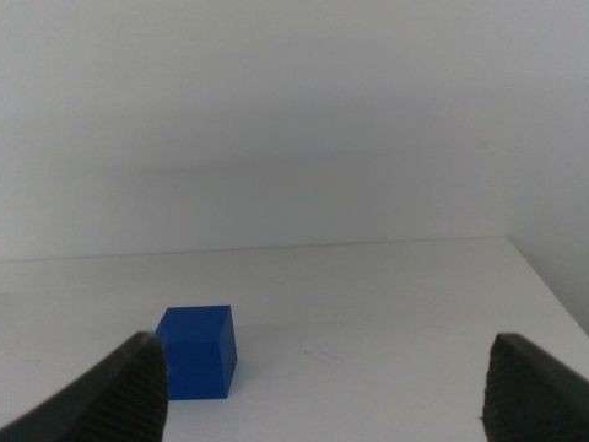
depth at the point at (210, 114): 624 millimetres.
Euclidean distance the point at (210, 114) to the point at (379, 200): 219 millimetres.
the point at (486, 340) depth value: 462 millimetres.
